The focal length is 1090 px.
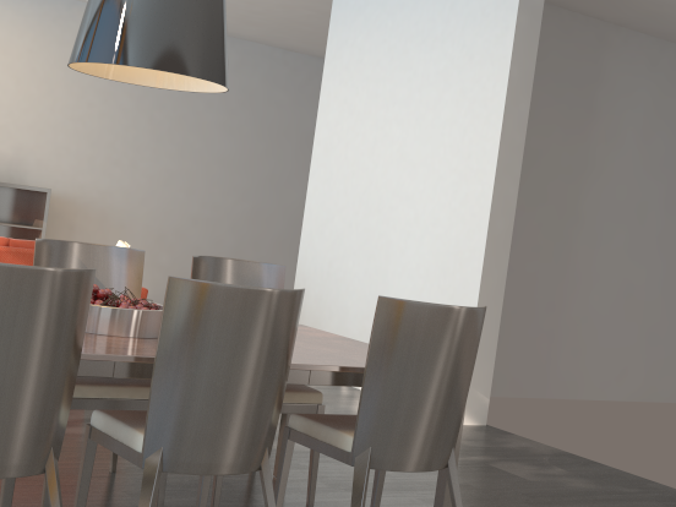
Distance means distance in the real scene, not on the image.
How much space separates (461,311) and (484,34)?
4.07 metres

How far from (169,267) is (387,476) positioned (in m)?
7.22

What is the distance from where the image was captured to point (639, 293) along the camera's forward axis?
9512 millimetres

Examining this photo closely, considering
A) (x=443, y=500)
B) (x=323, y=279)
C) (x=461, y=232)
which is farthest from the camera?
(x=323, y=279)

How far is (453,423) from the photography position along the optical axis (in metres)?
3.77

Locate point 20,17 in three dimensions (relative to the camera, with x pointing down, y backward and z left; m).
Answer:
(-2.39, -10.93, 3.22)

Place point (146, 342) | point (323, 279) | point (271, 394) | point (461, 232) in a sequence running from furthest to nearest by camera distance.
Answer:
point (323, 279), point (461, 232), point (146, 342), point (271, 394)

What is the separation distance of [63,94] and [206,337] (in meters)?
8.69

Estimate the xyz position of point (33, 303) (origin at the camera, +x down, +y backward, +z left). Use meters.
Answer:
(0.13, -2.82, 0.79)

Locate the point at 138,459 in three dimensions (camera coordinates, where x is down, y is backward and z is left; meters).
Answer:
(0.62, -3.25, 0.59)

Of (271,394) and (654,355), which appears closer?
(271,394)

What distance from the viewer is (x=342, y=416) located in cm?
403

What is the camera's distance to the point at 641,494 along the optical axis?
18.8 ft

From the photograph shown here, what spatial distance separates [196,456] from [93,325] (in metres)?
0.65

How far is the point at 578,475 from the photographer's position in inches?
235

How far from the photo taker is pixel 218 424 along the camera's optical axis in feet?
10.6

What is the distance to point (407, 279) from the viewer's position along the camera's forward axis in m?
7.72

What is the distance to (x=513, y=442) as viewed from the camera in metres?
6.73

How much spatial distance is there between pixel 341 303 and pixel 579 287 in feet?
6.96

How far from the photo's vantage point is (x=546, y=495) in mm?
5384

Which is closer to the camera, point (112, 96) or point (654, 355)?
point (654, 355)

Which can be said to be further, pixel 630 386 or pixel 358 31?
pixel 630 386

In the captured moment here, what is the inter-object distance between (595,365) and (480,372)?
2.48 meters
